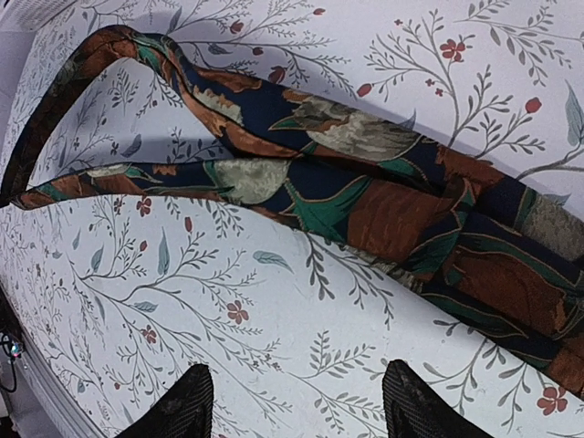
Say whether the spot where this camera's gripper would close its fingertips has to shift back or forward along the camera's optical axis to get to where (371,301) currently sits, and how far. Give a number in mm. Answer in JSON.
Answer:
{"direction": "forward", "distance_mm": 47}

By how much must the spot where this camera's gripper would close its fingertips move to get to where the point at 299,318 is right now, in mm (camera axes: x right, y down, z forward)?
(2, 0, 62)

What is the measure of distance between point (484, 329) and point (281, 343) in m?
0.103

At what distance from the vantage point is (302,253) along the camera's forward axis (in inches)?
6.13

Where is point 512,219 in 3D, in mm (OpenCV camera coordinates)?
(93, 1, 110)

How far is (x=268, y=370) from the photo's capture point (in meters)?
0.162

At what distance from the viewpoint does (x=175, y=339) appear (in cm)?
19.2

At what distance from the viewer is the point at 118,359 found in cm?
22.4

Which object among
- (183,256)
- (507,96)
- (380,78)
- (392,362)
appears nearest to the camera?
(392,362)

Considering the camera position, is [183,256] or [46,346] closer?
[183,256]

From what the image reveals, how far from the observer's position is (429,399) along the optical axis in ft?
0.213

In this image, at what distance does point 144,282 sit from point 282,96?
160mm

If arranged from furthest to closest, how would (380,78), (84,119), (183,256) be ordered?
(84,119) > (183,256) > (380,78)

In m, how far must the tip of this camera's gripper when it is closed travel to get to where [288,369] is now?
0.070

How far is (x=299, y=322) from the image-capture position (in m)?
0.155

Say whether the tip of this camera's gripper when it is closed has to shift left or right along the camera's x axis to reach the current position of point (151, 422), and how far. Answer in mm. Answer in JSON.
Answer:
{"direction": "left", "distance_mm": 35}

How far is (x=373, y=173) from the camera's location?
0.134m

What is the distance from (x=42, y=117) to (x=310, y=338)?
34.6cm

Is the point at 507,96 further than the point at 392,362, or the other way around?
the point at 507,96

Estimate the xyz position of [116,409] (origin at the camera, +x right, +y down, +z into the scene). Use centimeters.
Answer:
(-17.3, 18.8, 23.0)

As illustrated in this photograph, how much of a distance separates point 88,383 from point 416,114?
1.243 feet

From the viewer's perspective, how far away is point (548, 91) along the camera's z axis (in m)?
0.105

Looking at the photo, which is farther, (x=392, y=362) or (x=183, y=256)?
(x=183, y=256)

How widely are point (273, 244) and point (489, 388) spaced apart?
13.4 centimetres

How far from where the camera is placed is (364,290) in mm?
142

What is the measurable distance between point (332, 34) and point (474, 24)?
0.078m

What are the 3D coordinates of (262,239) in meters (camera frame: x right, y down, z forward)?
(-0.017, 0.012, 0.165)
